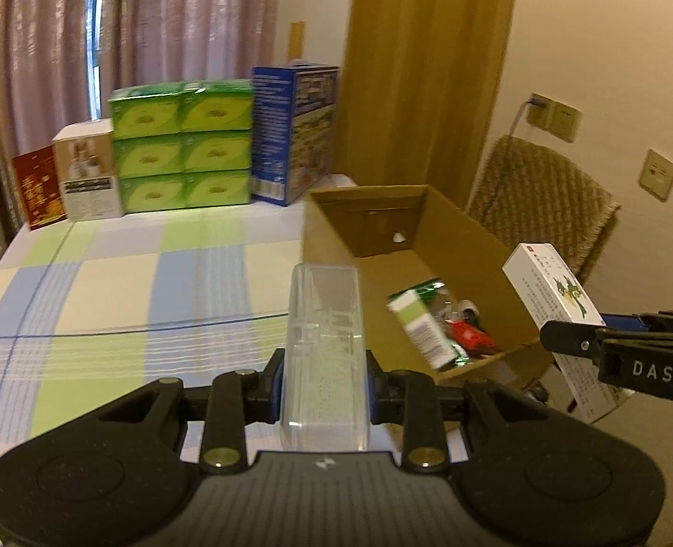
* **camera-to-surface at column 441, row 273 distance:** 22.2 inches
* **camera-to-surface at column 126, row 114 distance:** 19.4 inches
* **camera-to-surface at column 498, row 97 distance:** 35.4 inches
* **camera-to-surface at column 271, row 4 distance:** 47.2 inches
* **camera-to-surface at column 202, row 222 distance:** 24.9 inches
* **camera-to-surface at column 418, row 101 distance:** 32.9 inches
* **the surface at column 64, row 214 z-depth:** 22.3 inches
